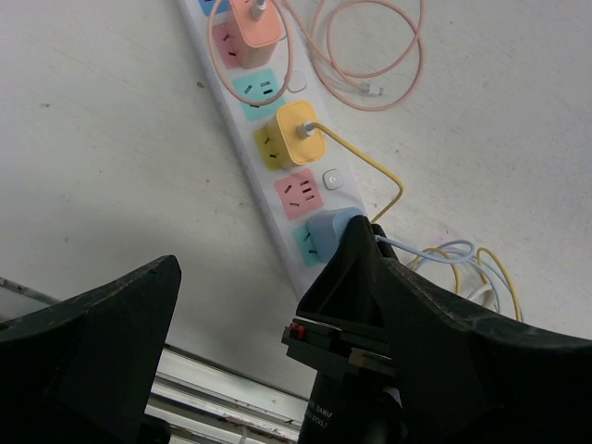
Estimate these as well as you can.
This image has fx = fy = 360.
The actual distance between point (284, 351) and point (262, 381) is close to 3.3 cm.
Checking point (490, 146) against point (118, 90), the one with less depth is point (118, 90).
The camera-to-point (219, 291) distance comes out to 31.3 cm.
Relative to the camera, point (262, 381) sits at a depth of 32.5 cm.
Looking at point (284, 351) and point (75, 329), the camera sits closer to point (75, 329).
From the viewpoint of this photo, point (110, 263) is 29.4 cm away.
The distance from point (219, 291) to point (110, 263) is 9.2 cm.
